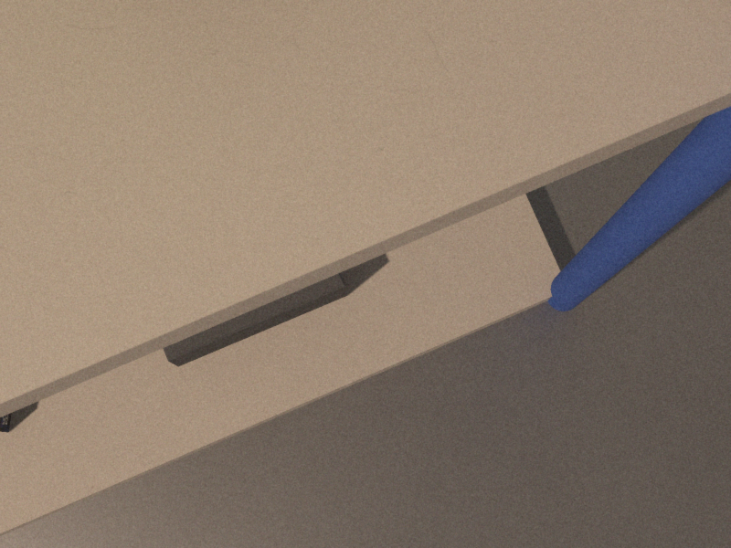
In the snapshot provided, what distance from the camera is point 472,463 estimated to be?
22.05 inches

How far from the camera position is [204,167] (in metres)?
0.24

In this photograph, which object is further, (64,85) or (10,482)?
(10,482)

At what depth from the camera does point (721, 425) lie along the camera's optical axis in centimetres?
56.1

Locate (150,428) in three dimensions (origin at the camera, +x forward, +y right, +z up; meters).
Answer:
(0.547, -0.078, -0.056)

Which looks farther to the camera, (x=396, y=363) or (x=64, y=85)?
(x=396, y=363)

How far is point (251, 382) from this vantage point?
54.9 cm

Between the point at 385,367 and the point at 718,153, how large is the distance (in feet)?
0.88

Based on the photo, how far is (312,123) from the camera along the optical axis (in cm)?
24.3

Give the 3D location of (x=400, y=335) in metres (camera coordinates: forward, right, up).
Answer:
(0.551, 0.013, -0.022)

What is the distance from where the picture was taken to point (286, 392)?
1.800 ft

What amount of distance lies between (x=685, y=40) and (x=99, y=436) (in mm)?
350

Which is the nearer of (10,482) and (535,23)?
(535,23)

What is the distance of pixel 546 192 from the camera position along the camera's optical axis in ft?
1.88

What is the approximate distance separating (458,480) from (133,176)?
1.109 feet

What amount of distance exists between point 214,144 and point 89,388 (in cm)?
32.2

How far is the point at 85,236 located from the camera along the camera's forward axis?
0.24m

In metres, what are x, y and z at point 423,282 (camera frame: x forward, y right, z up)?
(0.554, 0.021, -0.003)

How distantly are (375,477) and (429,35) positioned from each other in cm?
33.5

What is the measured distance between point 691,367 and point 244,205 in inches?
14.00

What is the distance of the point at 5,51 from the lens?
244mm
